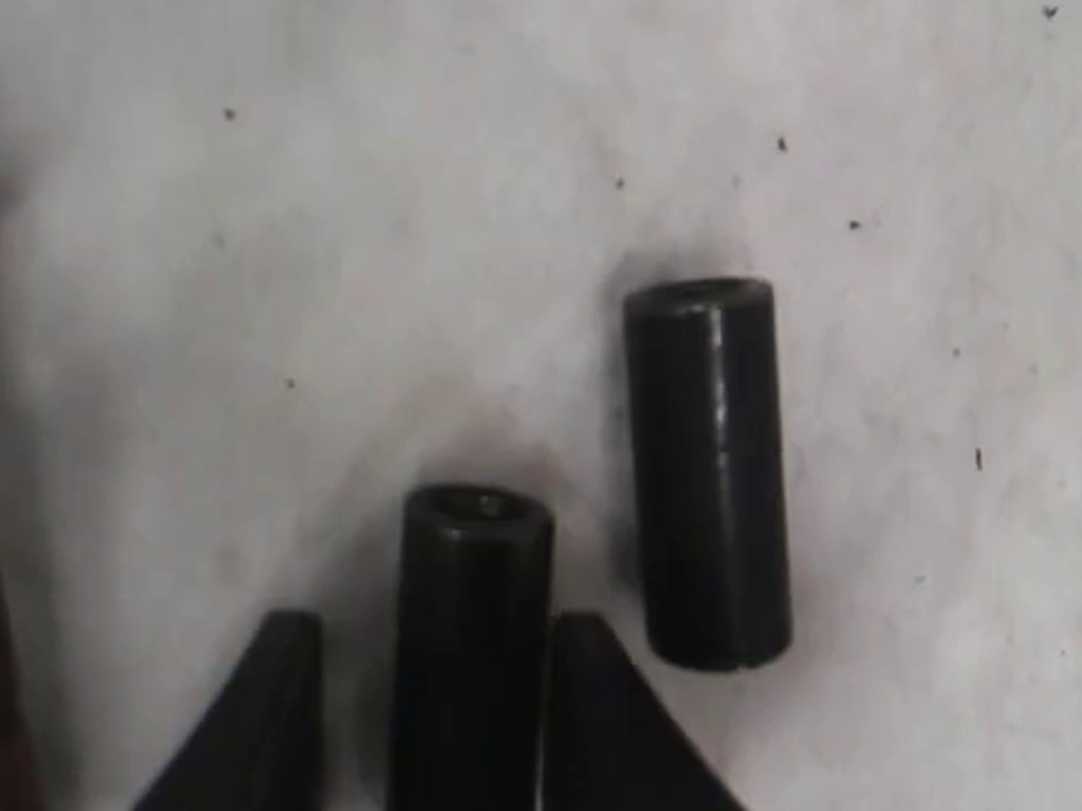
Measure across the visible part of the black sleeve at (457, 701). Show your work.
Actual span: about 1.4 cm
Edge pixels: (390, 697), (541, 707)
Span in the image = sqrt((541 - 390)^2 + (707 - 697)^2) = 151 px
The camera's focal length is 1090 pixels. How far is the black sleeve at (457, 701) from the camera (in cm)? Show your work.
Distance = focal length * actual span / span in the image = 1090 * 1.4 / 151 = 10.1 cm
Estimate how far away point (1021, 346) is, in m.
0.136
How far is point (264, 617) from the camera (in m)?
0.120
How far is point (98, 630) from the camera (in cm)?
11.6
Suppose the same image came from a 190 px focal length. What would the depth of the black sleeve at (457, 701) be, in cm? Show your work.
Distance = focal length * actual span / span in the image = 190 * 1.4 / 151 = 1.8 cm
